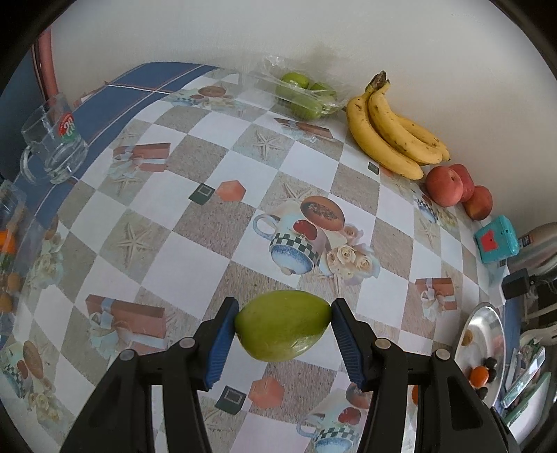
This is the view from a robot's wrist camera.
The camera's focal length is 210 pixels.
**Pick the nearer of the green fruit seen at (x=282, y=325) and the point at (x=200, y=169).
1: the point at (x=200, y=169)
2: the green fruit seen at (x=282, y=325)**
2

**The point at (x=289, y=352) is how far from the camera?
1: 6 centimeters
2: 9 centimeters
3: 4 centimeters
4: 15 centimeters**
2

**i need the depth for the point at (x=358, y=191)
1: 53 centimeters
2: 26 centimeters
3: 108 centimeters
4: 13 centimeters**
2

